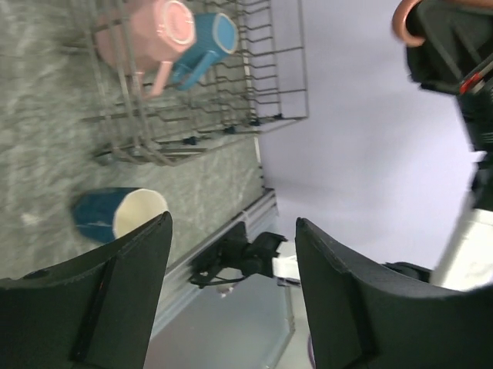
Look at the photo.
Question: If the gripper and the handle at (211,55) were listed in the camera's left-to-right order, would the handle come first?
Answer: yes

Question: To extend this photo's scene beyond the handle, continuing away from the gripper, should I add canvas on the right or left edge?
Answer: left

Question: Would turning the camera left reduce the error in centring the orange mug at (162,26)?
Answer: yes

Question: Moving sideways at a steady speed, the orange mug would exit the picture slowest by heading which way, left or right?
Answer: right

